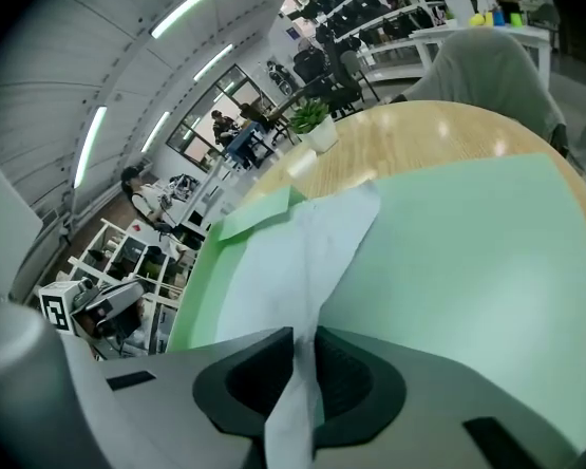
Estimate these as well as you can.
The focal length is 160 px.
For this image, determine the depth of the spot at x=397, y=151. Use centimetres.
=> About 16.2 centimetres
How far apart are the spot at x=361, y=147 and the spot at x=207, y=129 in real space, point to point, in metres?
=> About 6.237 metres
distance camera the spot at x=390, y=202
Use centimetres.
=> About 13.3 centimetres
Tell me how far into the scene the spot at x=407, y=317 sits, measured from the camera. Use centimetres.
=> About 8.2 centimetres
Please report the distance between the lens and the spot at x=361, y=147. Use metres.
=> About 0.211 metres
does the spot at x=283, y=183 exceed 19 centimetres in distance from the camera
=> Yes
